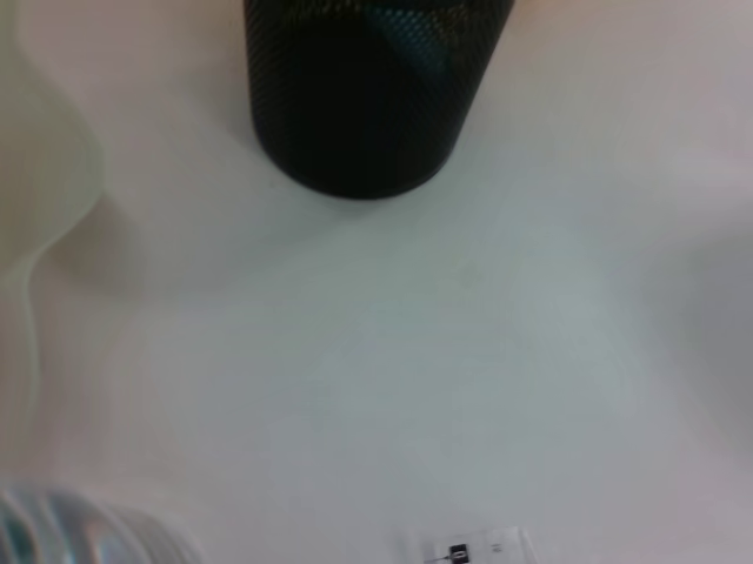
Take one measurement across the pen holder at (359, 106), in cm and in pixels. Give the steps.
Actual span ≈ 7.4 cm
Edges: (250, 99), (473, 99)
Apparent span = 473 − 250 = 223 px
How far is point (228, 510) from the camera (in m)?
0.215
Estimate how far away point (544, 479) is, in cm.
22.9
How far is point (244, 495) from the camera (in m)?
0.217
